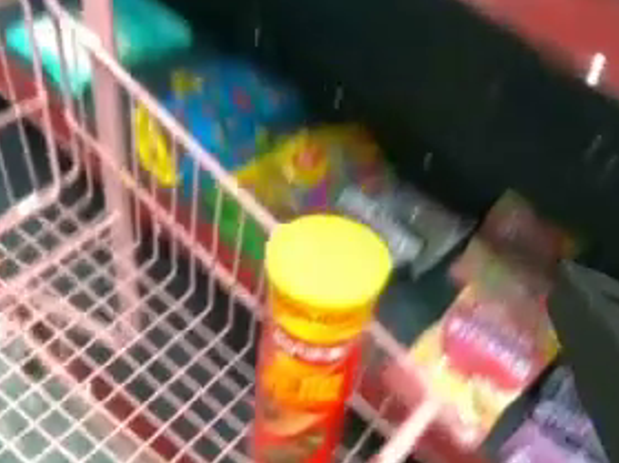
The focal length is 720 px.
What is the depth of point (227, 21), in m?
0.973
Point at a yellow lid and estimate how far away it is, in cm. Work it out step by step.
Location: (325, 255)
Edges: (265, 263), (391, 263)
Size in pixels = 391 - 265 = 126 px
Real size ~ 7.2 cm
Distance from the camera = focal length * real size / size in pixels = 720 * 7.2 / 126 = 41.1 cm
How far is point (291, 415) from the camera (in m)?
0.477
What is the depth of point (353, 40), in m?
0.872
